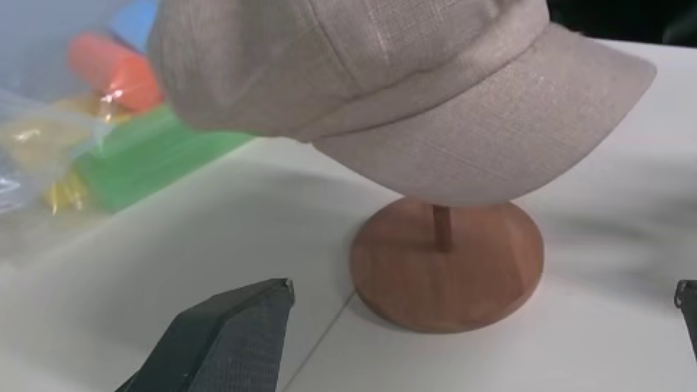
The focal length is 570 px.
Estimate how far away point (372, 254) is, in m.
0.383
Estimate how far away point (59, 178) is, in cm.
45.8
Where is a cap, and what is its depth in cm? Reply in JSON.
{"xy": [390, 35], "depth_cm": 19.8}
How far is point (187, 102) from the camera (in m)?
0.240
